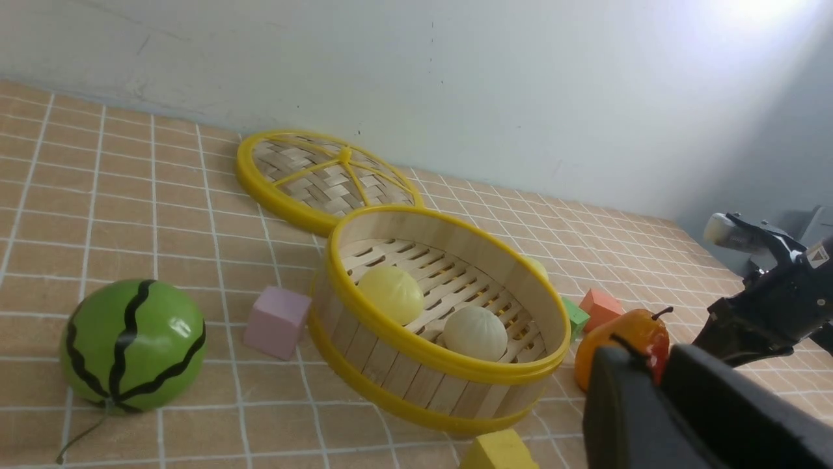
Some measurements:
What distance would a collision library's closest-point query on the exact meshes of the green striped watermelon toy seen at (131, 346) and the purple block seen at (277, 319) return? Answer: 7 centimetres.
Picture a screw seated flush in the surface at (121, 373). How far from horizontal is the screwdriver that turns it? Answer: 16 degrees.
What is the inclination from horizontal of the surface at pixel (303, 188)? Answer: 15 degrees.
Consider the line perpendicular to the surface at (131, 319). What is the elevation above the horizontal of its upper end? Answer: 73 degrees.
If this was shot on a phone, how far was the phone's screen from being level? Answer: 64 degrees.
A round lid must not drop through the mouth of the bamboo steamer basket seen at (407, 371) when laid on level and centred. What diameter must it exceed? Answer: 22 centimetres.
